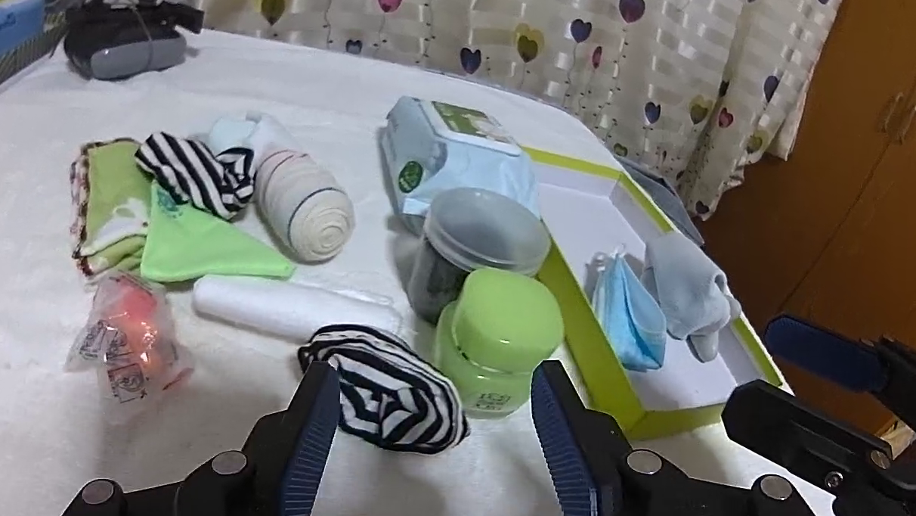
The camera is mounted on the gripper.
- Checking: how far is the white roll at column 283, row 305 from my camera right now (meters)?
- about 0.211m
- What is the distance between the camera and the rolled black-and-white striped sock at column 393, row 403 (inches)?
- about 7.3in
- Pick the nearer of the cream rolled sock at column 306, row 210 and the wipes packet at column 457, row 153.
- the cream rolled sock
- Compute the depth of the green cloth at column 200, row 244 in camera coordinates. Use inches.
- about 8.7in
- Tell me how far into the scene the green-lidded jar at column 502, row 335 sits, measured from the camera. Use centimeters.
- about 18.9cm
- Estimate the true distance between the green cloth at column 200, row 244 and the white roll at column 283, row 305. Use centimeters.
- about 5.8cm
